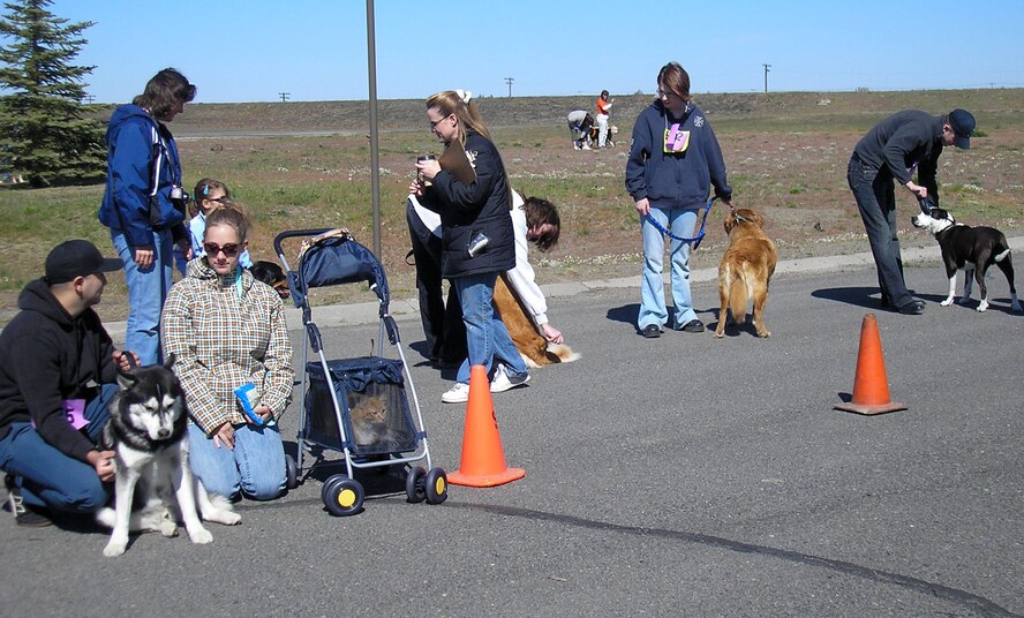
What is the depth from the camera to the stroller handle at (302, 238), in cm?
606.2
